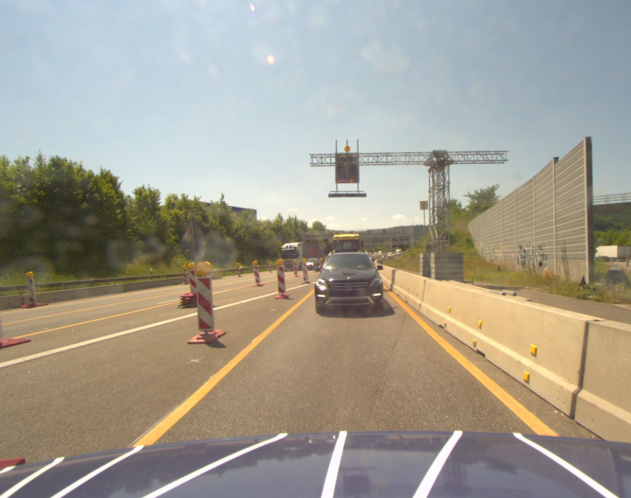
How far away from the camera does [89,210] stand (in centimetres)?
3609

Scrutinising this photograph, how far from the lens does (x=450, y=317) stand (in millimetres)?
6172

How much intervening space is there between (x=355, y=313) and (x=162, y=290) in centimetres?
1751

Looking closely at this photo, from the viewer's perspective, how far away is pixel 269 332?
7.82 m

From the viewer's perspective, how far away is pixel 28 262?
29.0 metres

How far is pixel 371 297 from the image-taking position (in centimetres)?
921

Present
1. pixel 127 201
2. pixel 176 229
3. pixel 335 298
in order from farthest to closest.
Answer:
pixel 176 229 → pixel 127 201 → pixel 335 298

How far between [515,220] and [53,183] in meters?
38.8

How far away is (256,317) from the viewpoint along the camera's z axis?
10.0 metres

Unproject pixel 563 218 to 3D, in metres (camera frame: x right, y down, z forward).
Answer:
(11.27, -1.38, 14.44)

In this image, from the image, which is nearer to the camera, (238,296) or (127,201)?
(238,296)

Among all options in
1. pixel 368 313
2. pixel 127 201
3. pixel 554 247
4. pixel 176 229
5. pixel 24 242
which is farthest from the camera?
pixel 176 229

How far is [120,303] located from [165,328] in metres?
8.54

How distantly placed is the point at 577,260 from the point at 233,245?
172ft

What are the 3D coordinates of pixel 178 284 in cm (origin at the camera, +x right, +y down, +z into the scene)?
(-1073, 285, 2803)

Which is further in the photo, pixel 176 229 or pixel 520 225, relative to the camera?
pixel 176 229

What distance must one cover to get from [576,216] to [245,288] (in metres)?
16.9

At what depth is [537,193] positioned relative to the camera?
18.8 meters

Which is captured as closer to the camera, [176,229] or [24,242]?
[24,242]

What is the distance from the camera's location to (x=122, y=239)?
39266 mm

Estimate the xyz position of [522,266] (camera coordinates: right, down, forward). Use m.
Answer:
(12.67, 1.11, 19.54)

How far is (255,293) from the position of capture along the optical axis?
16.9 m

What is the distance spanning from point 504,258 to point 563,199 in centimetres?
1331
